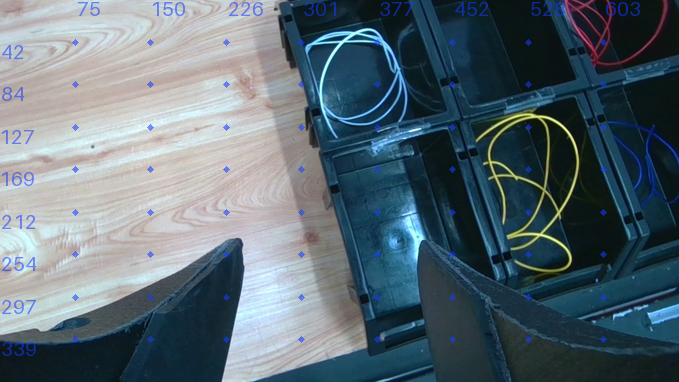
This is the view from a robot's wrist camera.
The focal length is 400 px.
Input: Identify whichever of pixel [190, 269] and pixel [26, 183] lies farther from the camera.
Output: Pixel [26, 183].
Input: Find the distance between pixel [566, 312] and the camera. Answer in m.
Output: ~0.401m.
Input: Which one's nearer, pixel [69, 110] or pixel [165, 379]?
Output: Pixel [165, 379].
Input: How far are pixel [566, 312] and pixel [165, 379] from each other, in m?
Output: ~0.426m.
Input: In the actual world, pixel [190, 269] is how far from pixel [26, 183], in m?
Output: ~0.377m.
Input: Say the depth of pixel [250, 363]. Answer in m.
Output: ~0.366m.
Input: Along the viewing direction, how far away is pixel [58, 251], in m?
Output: ~0.370m.
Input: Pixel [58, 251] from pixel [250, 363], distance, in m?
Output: ~0.211m.
